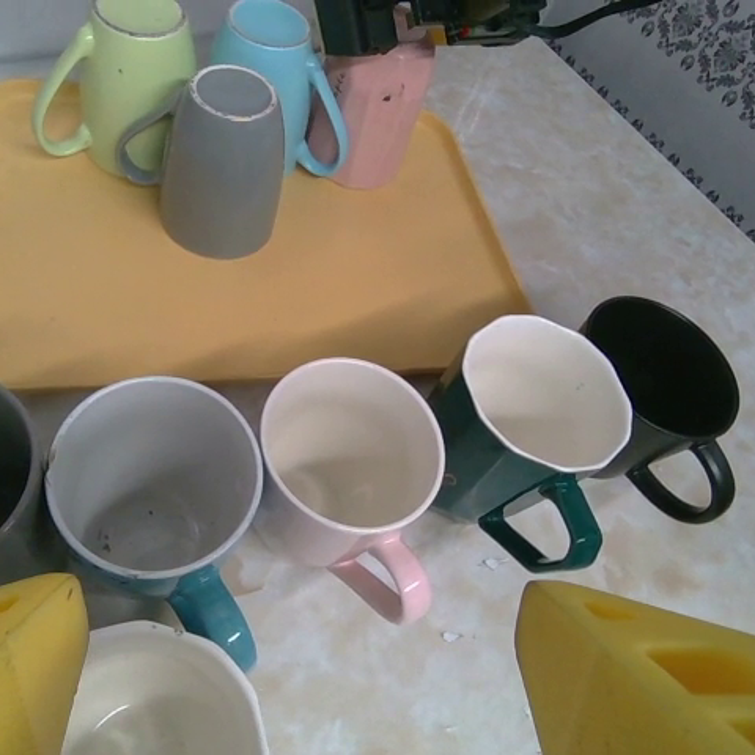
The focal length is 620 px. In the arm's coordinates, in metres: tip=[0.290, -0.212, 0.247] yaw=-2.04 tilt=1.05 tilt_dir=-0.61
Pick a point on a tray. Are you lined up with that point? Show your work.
Tray: at (57, 299)
Going straight down, the gripper lands at: (196, 714)
Error right in the image ≈ -0.103 m
Error up in the image ≈ 0.229 m
Image right, in the arm's axes = (cos(yaw), sin(yaw)) = (cos(-2.04), sin(-2.04)) = (-0.452, -0.892)
Image up, in the arm's axes = (-sin(yaw), cos(yaw)) = (0.892, -0.452)
Move = error right × image right + error up × image up = -0.103 × (-0.452, -0.892) + 0.229 × (0.892, -0.452) = (0.251, -0.012) m
Goal = tip + move = (0.290, -0.212) + (0.251, -0.012) = (0.541, -0.224) m
Length of the move = √(0.251² + (-0.012)²) = 0.251 m
Lined up (within 0.02 m)? 0.251 ≥ 0.02, so no
